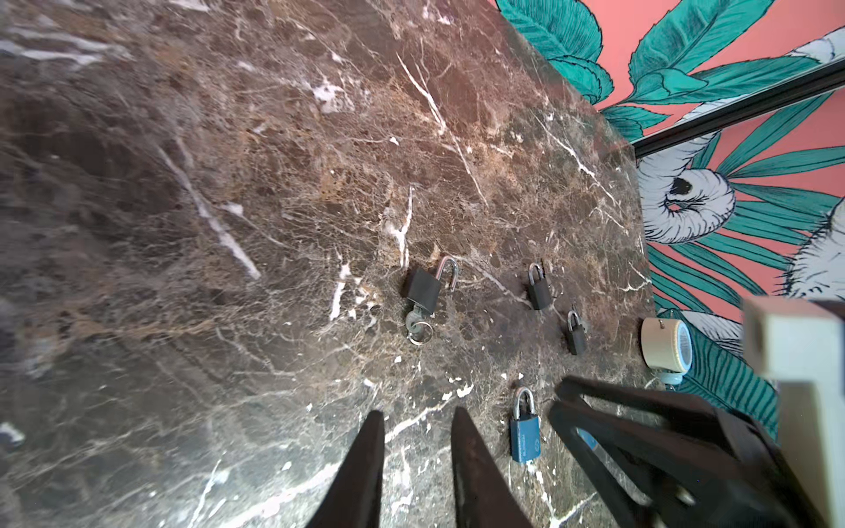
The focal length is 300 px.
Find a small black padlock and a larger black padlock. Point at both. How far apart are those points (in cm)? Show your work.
Small black padlock: at (538, 288), depth: about 34.7 cm
Larger black padlock: at (424, 283), depth: about 24.7 cm
Gap in the image plane: about 13.8 cm
Depth gap = 34.7 - 24.7 = 10.0 cm
Total distance = sqrt(gap in the image plane^2 + depth gap^2) = sqrt(13.8^2 + 10.0^2) = 17.0 cm
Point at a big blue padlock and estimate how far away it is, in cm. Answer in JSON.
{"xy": [523, 422], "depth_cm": 29.3}
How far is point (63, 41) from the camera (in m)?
0.148
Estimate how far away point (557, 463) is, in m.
0.337
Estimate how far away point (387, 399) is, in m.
0.224
